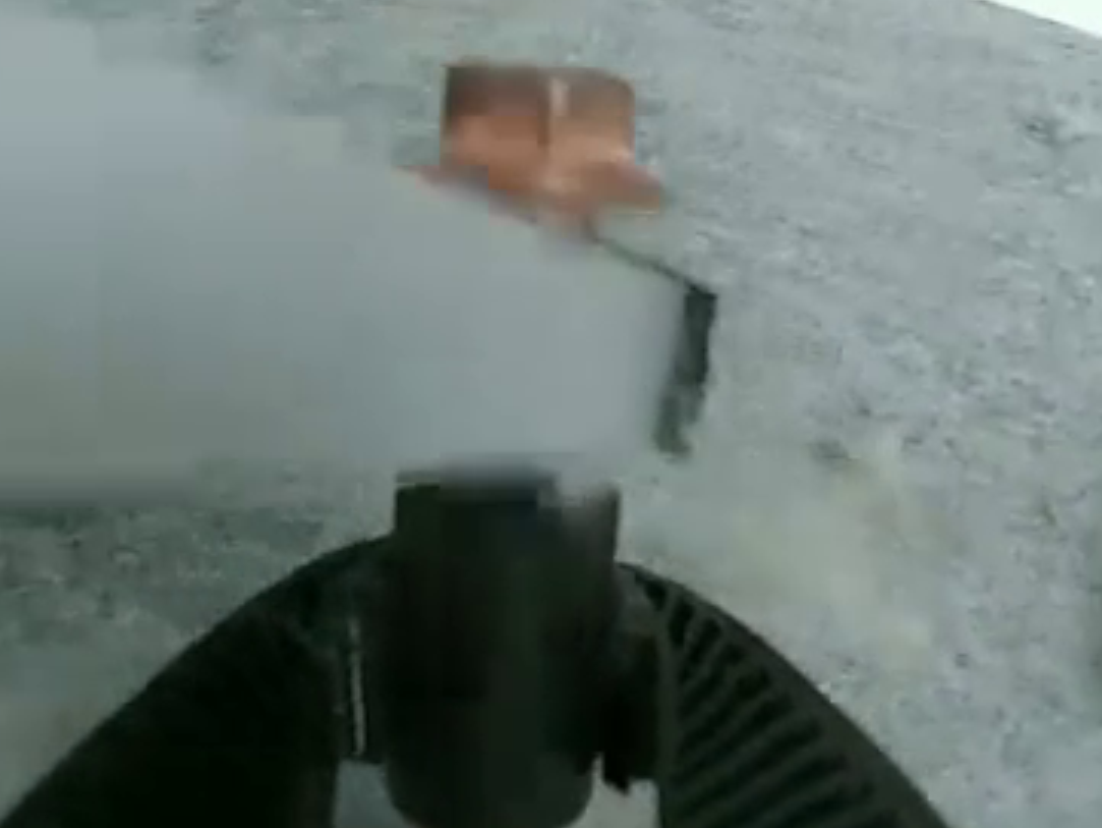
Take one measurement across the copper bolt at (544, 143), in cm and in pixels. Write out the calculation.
Physical size ≈ 1.4 cm
Opposite edges: (439, 126), (635, 158)
Size in the image = sqrt((635 - 439)^2 + (158 - 126)^2) = 199 px
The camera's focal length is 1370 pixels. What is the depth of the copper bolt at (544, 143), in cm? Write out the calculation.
Distance = focal length * physical size / size in the image = 1370 * 1.4 / 199 = 9.6 cm
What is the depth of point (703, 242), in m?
0.352
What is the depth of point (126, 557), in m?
0.253
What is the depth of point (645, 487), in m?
0.280
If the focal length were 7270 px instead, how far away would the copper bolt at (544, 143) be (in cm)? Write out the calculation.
Distance = focal length * physical size / size in the image = 7270 * 1.4 / 199 = 51.1 cm
